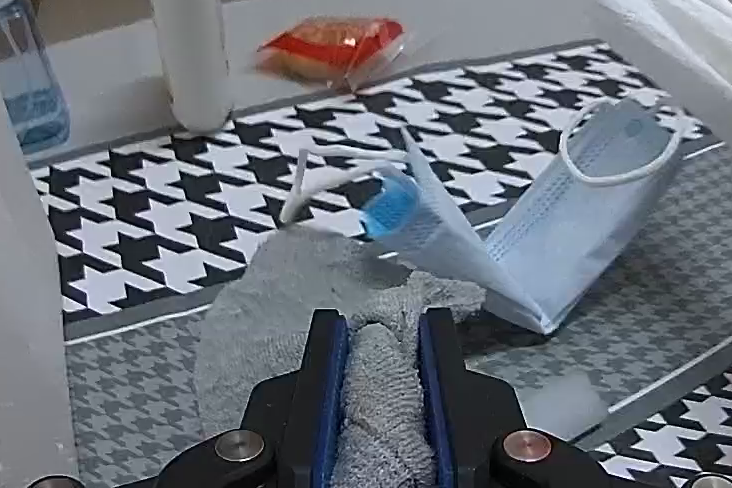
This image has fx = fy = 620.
Q1. If y increases upward from the bottom of the image, is the y of the pale blue face mask seen at column 535, row 221 minus the y of the small blue spray bottle seen at column 15, row 62 positive or negative?
A1. negative

Q2. A point further along the ray from the pale blue face mask seen at column 535, row 221 past the red snack packet seen at column 334, row 48 lies on which side of the red snack packet seen at column 334, row 48, right or left?
A2. left

Q3. A helper must lay a rope straight from the camera to one object. Which requires the shortest rope, the pale blue face mask seen at column 535, row 221 or the red snack packet seen at column 334, row 48?
A3. the pale blue face mask

Q4. If the pale blue face mask seen at column 535, row 221 were pulled directly toward the small blue spray bottle seen at column 15, row 62, would it move to the left or right in the image?
A4. left

Q5. Suppose a laser rangefinder on the camera measures both. Which reflection returns sooner, the red snack packet seen at column 334, row 48 or the pale blue face mask seen at column 535, row 221?
A5. the pale blue face mask

